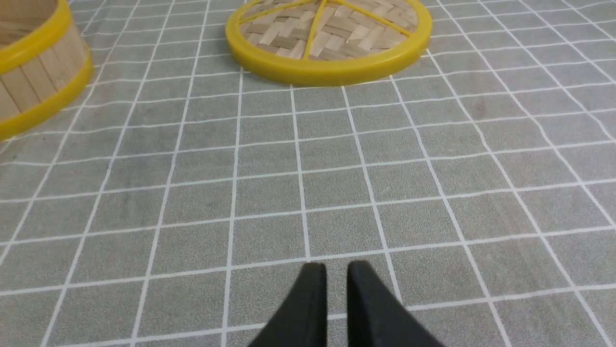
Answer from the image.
sensor-to-spot at 105,227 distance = 29.1 cm.
the spot at 250,195 / the spot at 105,227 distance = 9.7 cm.
the spot at 244,77 z distance from camera = 42.7 cm.
measured distance the spot at 464,185 to the spot at 253,27 = 28.1 cm.
